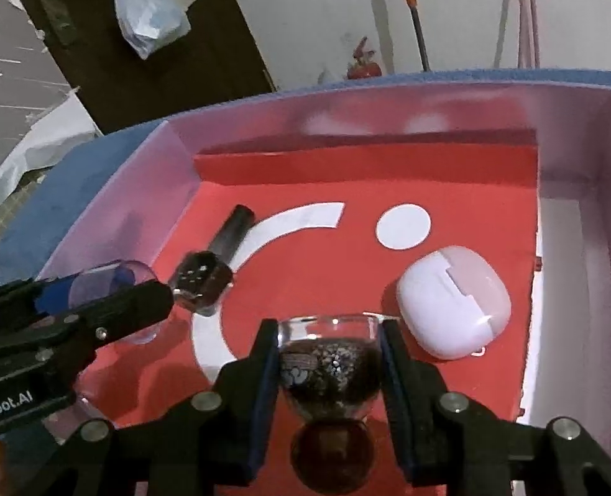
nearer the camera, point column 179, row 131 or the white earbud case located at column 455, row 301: the white earbud case located at column 455, row 301
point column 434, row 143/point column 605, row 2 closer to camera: point column 434, row 143
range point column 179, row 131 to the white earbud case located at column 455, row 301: 24.5 cm
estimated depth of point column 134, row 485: 6.6 cm
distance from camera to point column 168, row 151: 28.8 cm
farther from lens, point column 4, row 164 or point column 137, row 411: point column 4, row 164
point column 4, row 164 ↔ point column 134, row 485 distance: 84.1 cm
